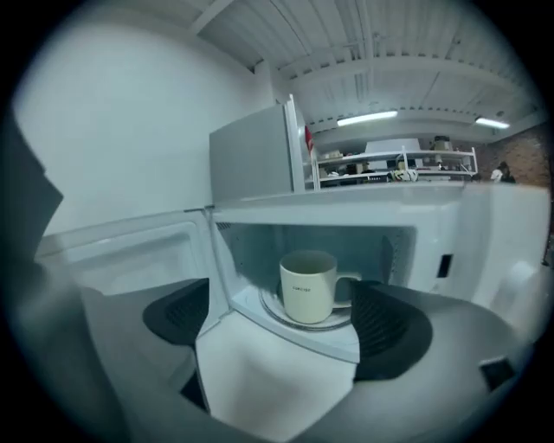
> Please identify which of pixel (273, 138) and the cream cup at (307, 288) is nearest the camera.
The cream cup at (307, 288) is nearer.
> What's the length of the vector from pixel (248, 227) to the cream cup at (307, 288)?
roughly 206 mm
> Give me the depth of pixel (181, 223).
It's roughly 184 mm from the lens.
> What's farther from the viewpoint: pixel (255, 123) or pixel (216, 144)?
Pixel (216, 144) is deeper.
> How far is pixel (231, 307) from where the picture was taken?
Its depth is about 258 mm.
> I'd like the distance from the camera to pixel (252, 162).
Its depth is about 607 mm.
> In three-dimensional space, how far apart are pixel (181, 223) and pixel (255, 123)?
Approximately 628 mm.
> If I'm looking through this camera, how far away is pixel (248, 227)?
About 318 mm from the camera.
